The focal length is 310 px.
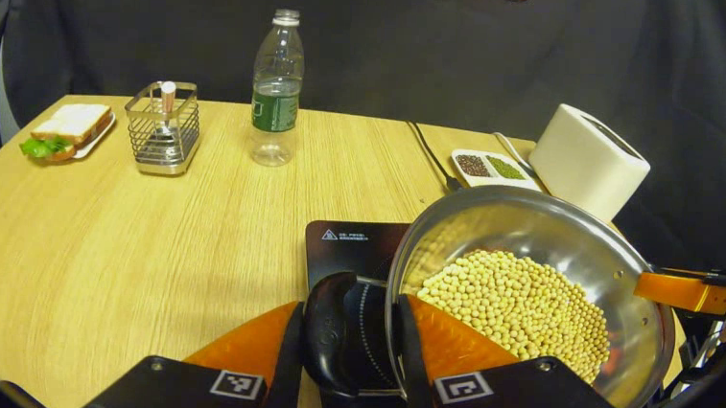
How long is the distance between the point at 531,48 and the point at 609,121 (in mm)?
420

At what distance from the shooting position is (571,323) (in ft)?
0.717

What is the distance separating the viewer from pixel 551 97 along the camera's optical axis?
0.651 m

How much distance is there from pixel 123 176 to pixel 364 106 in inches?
20.67

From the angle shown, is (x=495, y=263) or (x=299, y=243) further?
(x=299, y=243)

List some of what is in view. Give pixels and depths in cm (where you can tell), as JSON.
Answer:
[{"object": "wire holder", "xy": [163, 126]}, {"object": "black induction cooktop", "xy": [350, 245], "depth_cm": 26.5}, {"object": "water bottle", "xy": [277, 90]}, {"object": "wooden table", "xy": [120, 263], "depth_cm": 23.3}, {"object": "steel pot", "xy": [533, 225], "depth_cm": 26.2}, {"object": "plate", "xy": [95, 141], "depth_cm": 32.1}]

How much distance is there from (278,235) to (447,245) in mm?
178

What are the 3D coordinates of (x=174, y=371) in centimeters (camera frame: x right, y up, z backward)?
(-5.7, -6.3, -6.9)

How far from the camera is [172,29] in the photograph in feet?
1.478

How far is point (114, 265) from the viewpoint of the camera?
22.9cm

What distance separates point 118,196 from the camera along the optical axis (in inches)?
11.49

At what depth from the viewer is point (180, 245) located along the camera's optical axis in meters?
0.276

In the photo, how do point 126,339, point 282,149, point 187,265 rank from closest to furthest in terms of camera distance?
1. point 126,339
2. point 187,265
3. point 282,149

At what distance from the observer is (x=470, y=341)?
10.6 cm

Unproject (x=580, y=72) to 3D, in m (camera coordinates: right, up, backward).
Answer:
(0.578, 0.359, -0.579)

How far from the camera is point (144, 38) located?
448 mm

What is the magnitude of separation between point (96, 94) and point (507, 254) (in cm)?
93.3

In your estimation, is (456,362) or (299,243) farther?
(299,243)
